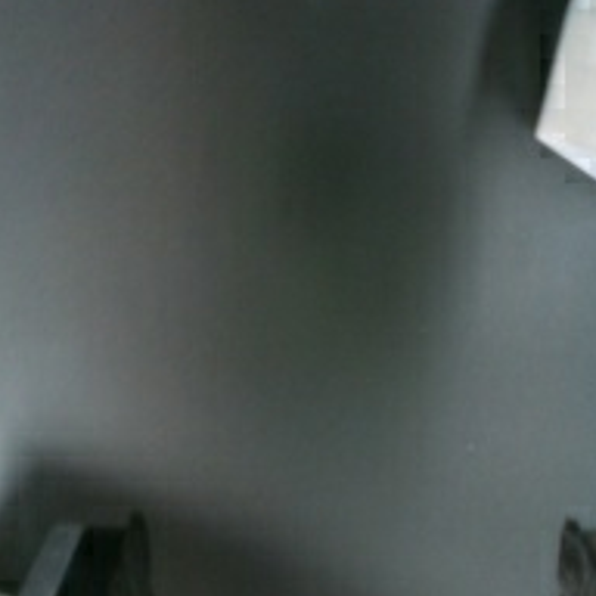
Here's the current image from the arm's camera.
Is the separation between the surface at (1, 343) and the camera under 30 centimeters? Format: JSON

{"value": true}

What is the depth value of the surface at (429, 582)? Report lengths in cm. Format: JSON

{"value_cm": 13.6}

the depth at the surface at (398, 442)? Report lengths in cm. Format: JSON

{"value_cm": 13.1}

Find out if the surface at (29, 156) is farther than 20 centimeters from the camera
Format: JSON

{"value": false}

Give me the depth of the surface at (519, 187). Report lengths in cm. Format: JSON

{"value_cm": 12.2}

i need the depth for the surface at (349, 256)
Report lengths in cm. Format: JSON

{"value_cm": 12.3}

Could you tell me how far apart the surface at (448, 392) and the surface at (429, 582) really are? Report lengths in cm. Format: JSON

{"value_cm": 3.2}

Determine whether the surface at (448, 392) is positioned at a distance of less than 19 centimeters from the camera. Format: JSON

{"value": true}

